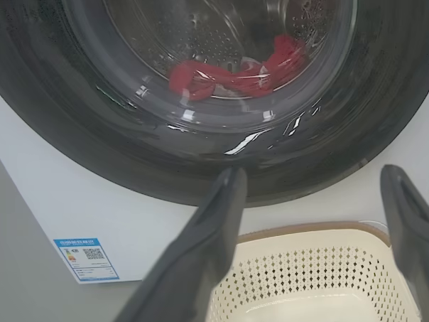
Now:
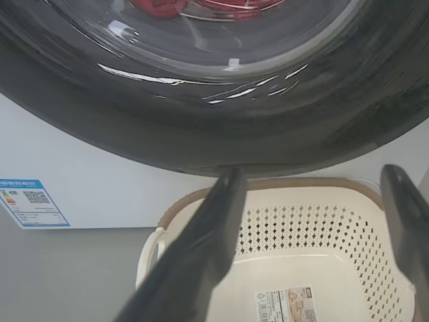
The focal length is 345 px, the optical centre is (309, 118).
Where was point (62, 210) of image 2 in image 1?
[113, 264]
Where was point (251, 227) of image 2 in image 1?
[275, 271]
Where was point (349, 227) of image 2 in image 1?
[364, 266]
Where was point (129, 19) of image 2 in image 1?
[171, 96]
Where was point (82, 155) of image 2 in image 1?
[133, 213]
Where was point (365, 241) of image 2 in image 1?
[378, 278]
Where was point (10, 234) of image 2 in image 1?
[68, 289]
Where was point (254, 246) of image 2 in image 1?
[279, 289]
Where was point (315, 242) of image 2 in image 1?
[334, 282]
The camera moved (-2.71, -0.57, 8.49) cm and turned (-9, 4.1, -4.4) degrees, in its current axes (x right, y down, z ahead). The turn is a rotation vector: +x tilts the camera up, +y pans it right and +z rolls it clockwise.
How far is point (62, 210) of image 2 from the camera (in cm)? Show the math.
Match in image 1: (113, 264)
Lens distortion: too large to triangulate
Depth ≈ 47.8 cm
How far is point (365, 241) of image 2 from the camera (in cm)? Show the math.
Match in image 1: (378, 278)
Lens distortion: small
With the camera's turn undone = (378, 278) rotated by (9, -4.1, 4.4) degrees = (340, 218)
Shift in x = 340 - 365 = -25 px
Pixels from centre = 340 - 309 = 31 px
Depth = (focal length · move right - pixels from centre · move ahead) / shift = (345 · (-2.71) - 31 · 8.49) / (-25) = (-934.95 - 263.19) / (-25) = -1198.14 / (-25) = 47.9 cm
